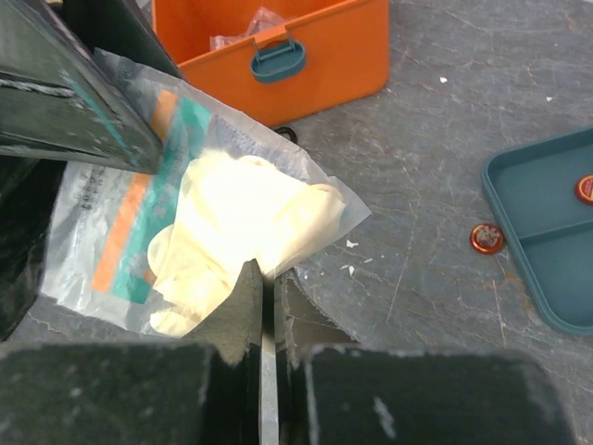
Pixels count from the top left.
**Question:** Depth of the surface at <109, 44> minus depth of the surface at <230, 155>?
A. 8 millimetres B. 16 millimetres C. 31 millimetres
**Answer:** C.

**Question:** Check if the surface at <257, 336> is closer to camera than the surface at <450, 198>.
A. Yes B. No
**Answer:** A.

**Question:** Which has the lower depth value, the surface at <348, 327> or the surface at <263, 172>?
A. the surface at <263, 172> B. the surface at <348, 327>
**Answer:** A.

